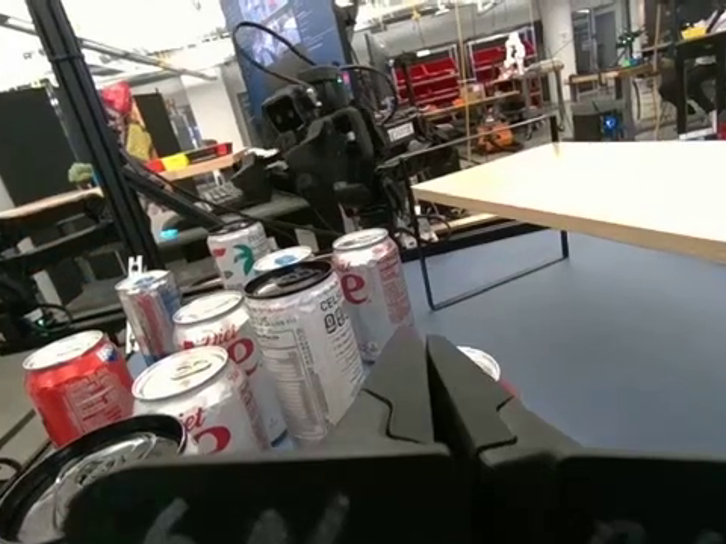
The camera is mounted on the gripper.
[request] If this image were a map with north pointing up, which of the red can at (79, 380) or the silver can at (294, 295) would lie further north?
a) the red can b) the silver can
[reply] b
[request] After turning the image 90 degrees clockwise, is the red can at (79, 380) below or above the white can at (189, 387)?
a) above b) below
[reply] a
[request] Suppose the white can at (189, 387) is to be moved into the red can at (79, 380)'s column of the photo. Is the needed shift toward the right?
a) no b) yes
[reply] a
